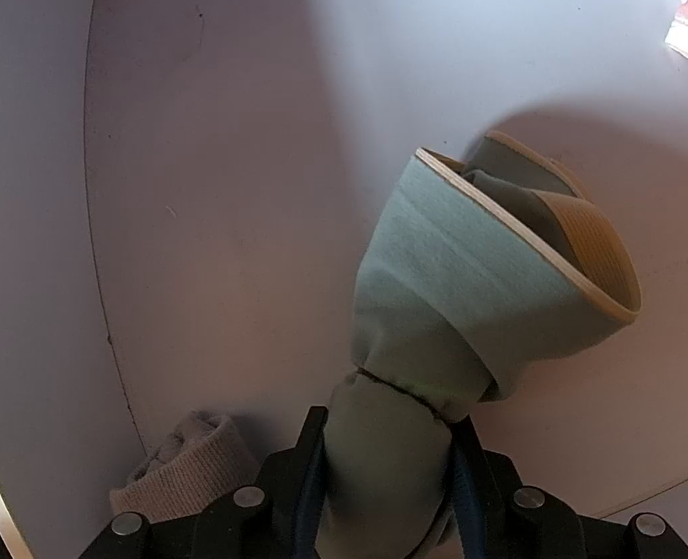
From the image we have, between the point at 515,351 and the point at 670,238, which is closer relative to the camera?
the point at 515,351

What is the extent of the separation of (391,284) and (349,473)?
1.83 inches

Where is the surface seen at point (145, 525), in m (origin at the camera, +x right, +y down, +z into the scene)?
(-0.043, 0.049, 0.067)

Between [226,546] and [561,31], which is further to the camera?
[561,31]

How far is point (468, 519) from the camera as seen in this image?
0.235ft

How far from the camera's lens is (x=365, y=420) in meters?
0.09

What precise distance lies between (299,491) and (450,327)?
47 mm

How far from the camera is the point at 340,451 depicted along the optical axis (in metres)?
0.09

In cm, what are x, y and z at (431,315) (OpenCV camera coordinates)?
(1.8, 0.8, 8.6)

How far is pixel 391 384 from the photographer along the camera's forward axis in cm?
9.4

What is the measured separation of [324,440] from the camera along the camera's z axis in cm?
9.7

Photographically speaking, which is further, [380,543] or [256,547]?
[380,543]

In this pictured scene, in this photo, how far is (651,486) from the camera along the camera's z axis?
0.12 meters

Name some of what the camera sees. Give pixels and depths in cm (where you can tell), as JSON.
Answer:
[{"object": "beige knitted roll", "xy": [188, 473]}, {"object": "white drawer", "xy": [322, 78]}, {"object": "sage-green rolled garment", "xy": [456, 272], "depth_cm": 8.0}]

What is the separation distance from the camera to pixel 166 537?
0.07 metres

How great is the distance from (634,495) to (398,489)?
0.412 feet

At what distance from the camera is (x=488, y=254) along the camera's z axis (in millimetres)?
75

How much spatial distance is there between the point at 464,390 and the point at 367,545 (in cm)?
4.9
